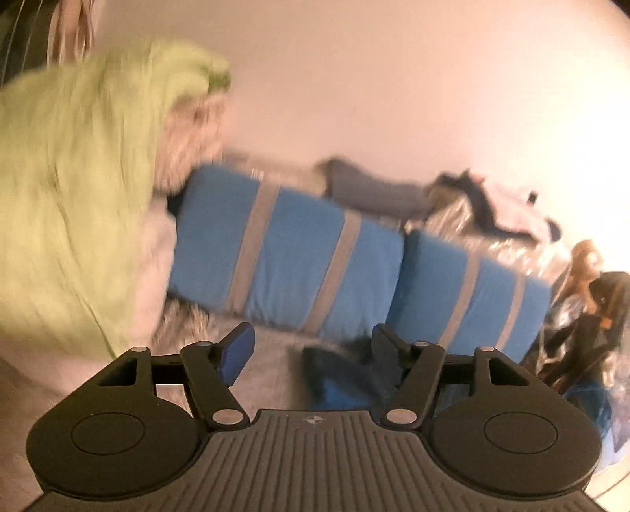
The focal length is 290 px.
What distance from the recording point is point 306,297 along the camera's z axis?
68.6cm

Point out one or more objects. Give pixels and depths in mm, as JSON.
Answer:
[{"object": "light green blanket", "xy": [67, 189], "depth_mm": 231}]

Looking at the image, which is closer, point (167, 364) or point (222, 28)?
point (167, 364)

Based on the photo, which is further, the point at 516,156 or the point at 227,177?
the point at 516,156

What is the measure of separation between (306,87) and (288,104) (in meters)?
0.081

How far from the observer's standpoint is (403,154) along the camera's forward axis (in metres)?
0.855

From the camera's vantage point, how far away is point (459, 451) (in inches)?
1.78

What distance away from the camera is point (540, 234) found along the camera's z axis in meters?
0.711

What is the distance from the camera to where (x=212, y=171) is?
24.50 inches

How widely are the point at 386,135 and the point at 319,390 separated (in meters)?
0.748

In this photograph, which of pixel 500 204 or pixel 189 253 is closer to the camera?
pixel 189 253

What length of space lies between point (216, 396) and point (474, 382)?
7.1 cm

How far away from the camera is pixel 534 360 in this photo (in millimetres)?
761

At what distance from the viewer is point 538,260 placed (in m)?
0.769

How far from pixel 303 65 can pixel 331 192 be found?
1.383 ft

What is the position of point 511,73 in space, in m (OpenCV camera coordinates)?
(0.654, -0.630, 0.640)

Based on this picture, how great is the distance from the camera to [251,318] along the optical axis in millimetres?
698

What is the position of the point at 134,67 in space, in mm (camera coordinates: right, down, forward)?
(-252, -276, 283)
